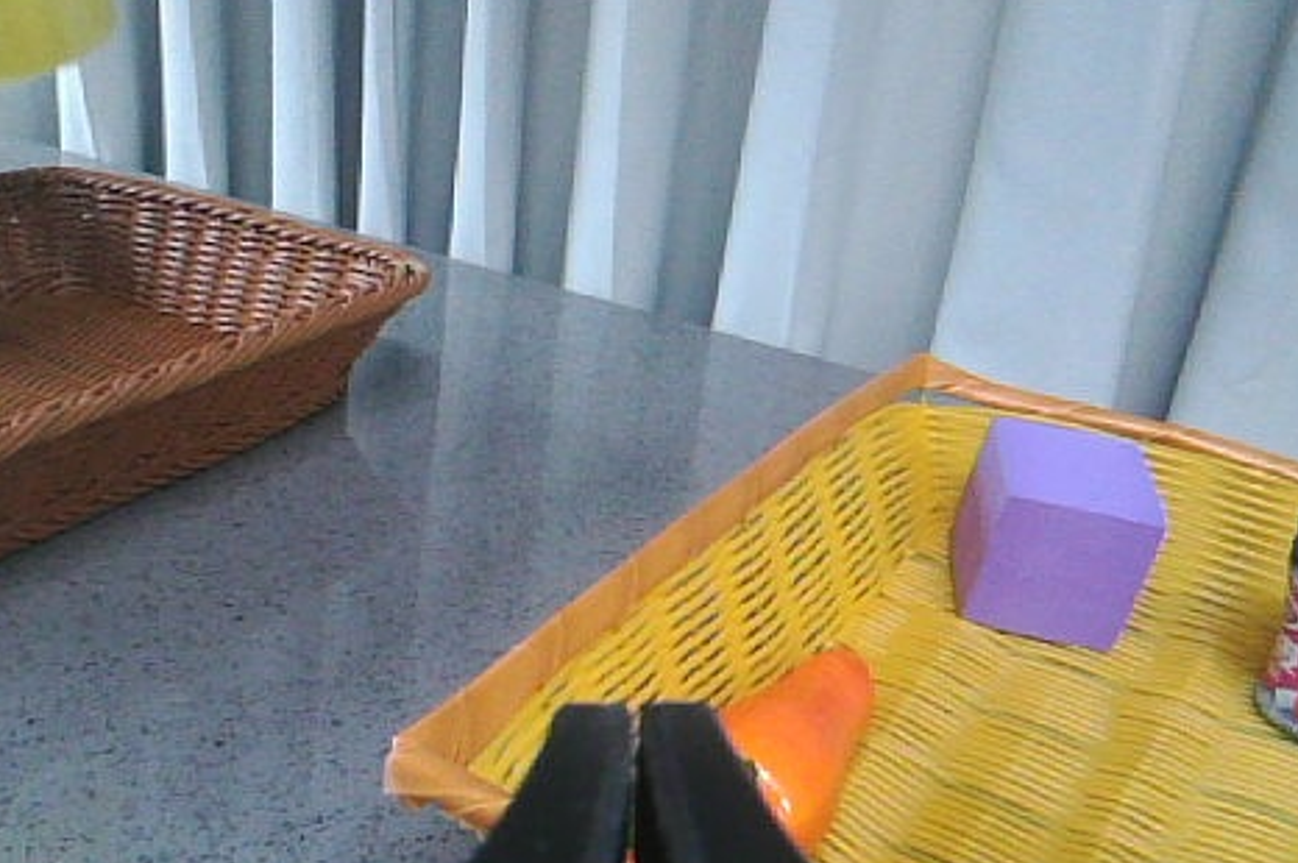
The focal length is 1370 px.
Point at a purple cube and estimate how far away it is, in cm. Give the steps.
Location: (1062, 521)
Endpoints: (1034, 637), (1082, 430)
Size in pixels = √((1082 - 1034)² + (637 - 430)²) = 212 px
Real size ≈ 8.3 cm
Depth = focal length × real size / size in pixels = 1370 × 8.3 / 212 = 53.6 cm
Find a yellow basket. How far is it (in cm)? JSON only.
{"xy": [1037, 786], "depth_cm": 43.7}
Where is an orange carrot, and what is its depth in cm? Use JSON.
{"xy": [795, 730], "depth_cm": 37.9}
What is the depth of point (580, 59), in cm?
82.6
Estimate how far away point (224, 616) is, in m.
0.473
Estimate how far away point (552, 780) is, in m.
0.096
